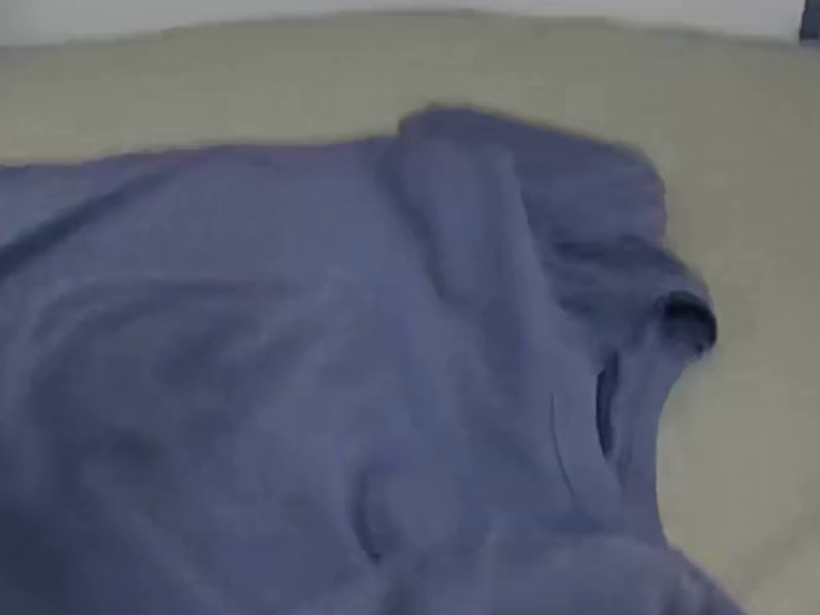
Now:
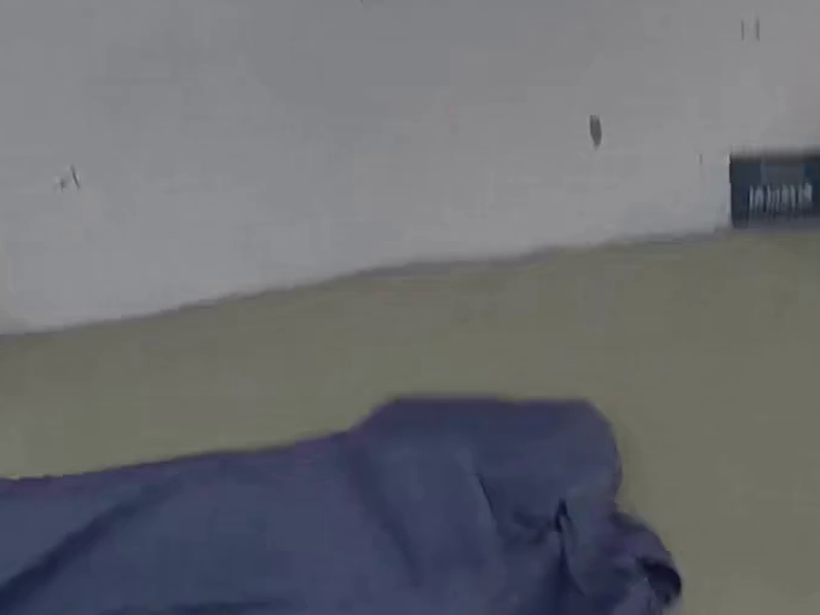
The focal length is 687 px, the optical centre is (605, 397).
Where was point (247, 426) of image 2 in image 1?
[269, 127]
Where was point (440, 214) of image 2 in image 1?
out of view
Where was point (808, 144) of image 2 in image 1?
out of view
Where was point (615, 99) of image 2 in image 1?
out of view
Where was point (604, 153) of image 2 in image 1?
out of view
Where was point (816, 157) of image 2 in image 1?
out of view
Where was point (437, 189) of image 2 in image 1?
out of view
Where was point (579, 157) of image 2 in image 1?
out of view
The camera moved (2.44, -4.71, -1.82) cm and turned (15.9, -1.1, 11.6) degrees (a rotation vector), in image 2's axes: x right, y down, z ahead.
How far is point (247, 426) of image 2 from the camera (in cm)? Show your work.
In image 1: (269, 127)
Lens distortion: too large to triangulate
Estimated depth ≈ 56.5 cm
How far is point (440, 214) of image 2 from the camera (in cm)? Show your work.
In image 1: out of view, so can't triangulate
Estimated depth ≈ 109.4 cm
